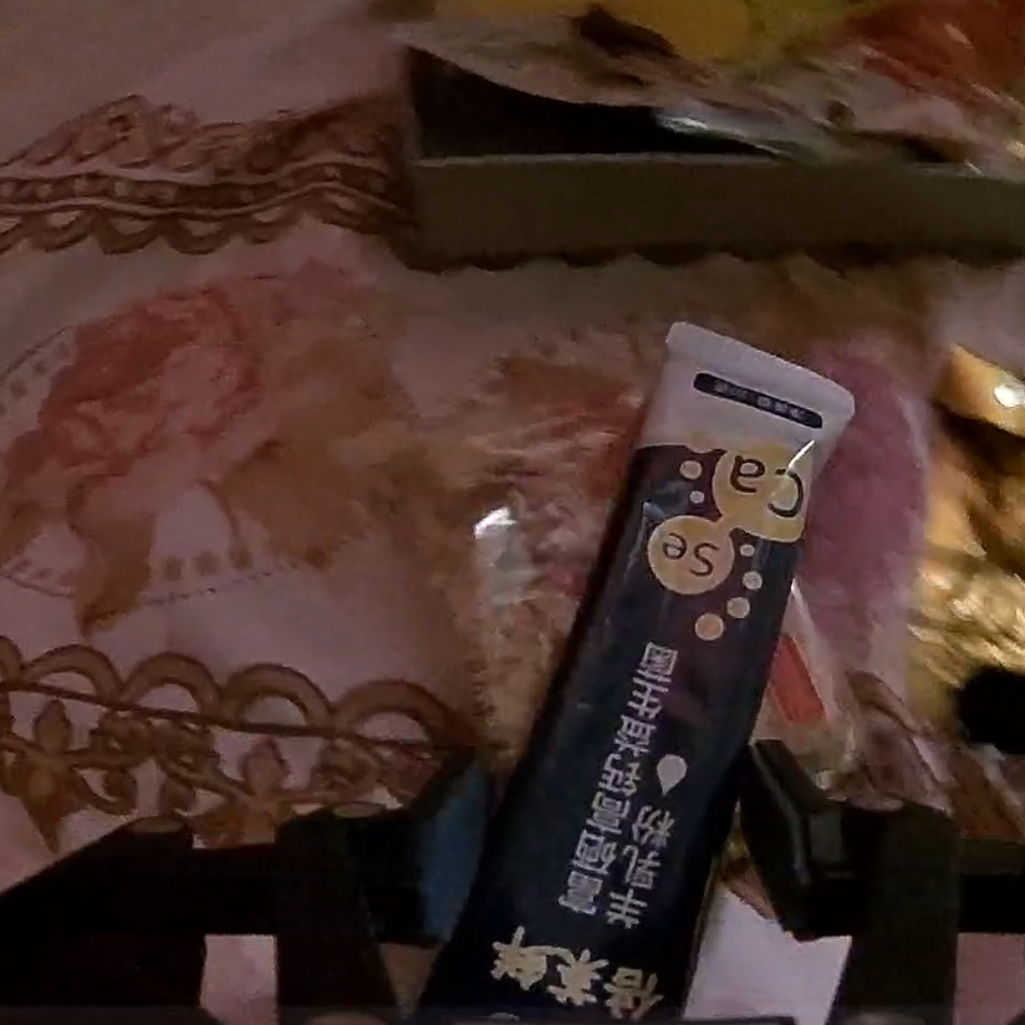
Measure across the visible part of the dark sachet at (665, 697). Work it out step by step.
Real size ≈ 3.4 cm
Endpoints: (558, 666), (755, 723)
Size in the image = √((755 − 558)² + (723 − 666)²) = 205 px
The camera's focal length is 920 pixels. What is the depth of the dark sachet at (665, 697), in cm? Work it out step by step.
Distance = focal length × real size / size in the image = 920 × 3.4 / 205 = 15.3 cm
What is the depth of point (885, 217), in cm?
24.8
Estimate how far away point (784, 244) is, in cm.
25.6
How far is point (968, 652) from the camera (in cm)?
20.1
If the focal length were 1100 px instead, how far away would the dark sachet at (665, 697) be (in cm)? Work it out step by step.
Distance = focal length × real size / size in the image = 1100 × 3.4 / 205 = 18.2 cm
